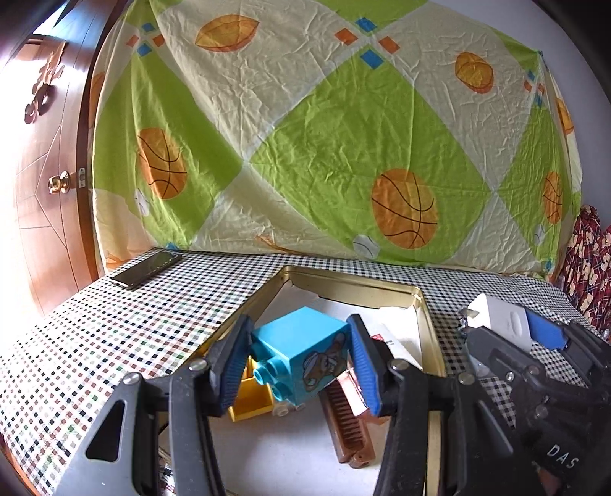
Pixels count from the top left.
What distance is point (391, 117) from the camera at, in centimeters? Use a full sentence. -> Point (391, 117) sits 35.0 cm from the camera.
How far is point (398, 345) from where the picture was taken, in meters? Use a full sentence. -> Point (398, 345) sits 0.204 m from the camera.
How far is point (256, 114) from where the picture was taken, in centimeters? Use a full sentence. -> The depth of point (256, 114) is 36.2 cm.
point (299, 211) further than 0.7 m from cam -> no
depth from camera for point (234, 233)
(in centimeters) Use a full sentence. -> Point (234, 233) is at a depth of 46.9 cm.
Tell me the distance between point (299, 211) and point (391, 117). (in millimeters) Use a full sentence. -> The distance from point (299, 211) to point (391, 117) is 261 mm.
